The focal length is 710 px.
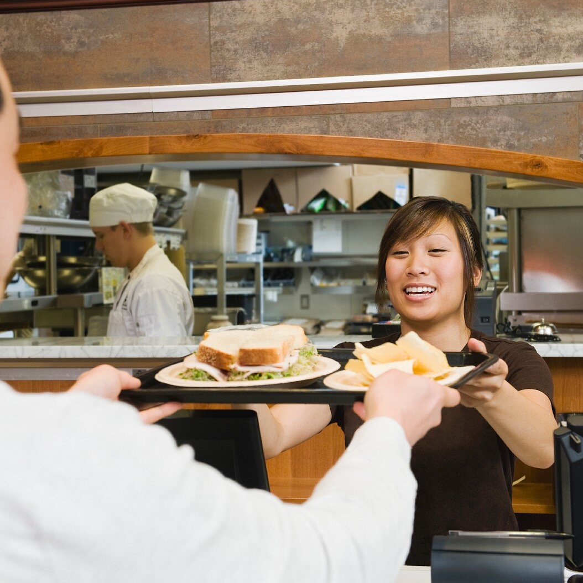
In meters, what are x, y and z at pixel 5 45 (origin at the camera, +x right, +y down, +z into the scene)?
(-1.39, -1.20, 3.46)

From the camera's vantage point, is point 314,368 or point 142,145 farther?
point 142,145

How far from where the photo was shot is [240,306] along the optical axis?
691 cm

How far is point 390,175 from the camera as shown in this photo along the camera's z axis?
6.98 meters

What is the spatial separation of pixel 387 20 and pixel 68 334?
3.48 m

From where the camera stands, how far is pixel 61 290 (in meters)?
5.30

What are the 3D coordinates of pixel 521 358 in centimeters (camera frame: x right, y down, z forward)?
(55, 16, 169)

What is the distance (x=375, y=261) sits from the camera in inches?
280

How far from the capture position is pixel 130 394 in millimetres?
1129

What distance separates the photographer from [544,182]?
10.3ft

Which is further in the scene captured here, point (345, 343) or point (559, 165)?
point (559, 165)

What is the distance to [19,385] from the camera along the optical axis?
3.32 metres

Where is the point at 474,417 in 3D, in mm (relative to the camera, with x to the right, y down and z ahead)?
(429, 294, 1656)

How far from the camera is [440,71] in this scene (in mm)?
3127

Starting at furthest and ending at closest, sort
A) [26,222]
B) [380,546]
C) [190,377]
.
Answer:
[26,222], [190,377], [380,546]

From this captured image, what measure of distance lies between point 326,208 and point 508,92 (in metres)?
3.98

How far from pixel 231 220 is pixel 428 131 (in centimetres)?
315

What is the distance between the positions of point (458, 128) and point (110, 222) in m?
1.98

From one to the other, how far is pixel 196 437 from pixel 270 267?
21.1ft

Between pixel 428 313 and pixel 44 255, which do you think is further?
pixel 44 255

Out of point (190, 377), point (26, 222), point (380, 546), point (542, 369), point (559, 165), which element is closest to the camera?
point (380, 546)

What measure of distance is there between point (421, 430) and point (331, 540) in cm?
26

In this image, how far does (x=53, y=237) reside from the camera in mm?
5038
